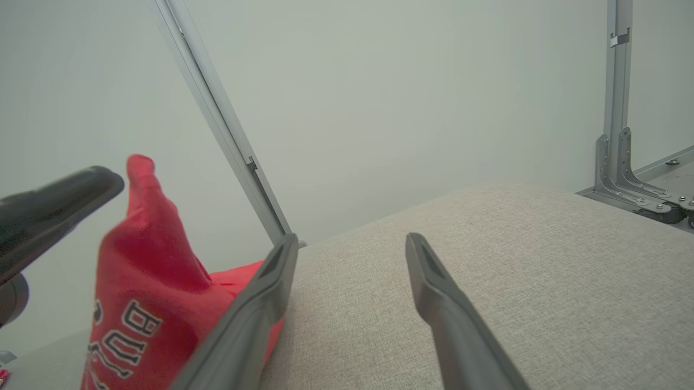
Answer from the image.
Which is nearest the camera out of the spot at column 583, row 336 and the spot at column 415, row 24?
Answer:
spot at column 583, row 336
Range to the spot at column 191, row 117 (meters)?
Answer:
0.620
Seen from the camera, which is farther off, the spot at column 617, row 57 or the spot at column 472, row 363?
Answer:
spot at column 617, row 57
